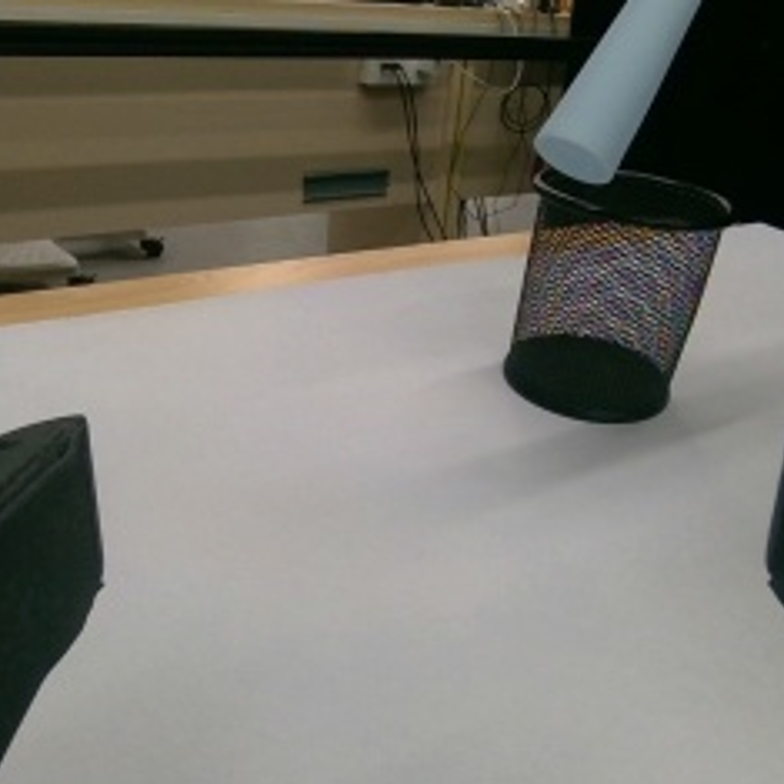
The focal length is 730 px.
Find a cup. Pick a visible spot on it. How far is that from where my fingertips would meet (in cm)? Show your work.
Where the fingertips would meet: at (416, 448), depth: about 11.4 cm
Cup: at (625, 235), depth: about 30.1 cm
Ahead = object depth - fingertip depth = 30.1 - 11.4 = 18.7 cm
Right of the fingertips: about 10.3 cm
Down from the fingertips: about -7.6 cm
Distance = sqrt(ahead^2 + right^2 + down^2) = sqrt(18.7^2 + 10.3^2 + (-7.6)^2) = 22.7 cm
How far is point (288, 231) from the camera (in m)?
2.254
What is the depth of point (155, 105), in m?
1.324
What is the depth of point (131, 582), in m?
0.236
